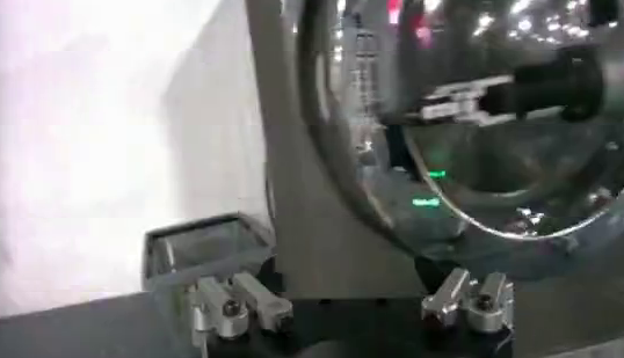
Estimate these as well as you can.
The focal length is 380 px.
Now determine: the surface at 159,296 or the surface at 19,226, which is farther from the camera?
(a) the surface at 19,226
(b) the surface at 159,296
a

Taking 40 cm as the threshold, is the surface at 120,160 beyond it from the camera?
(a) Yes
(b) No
a

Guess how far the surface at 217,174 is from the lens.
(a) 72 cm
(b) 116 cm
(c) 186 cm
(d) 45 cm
b

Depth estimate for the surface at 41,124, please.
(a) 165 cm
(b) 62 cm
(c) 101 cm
c

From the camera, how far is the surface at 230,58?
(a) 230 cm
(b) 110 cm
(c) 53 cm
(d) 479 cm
b

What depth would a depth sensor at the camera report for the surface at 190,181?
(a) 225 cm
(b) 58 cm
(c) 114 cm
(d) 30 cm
c

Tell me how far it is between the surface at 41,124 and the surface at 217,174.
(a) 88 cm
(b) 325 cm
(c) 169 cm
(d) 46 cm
d

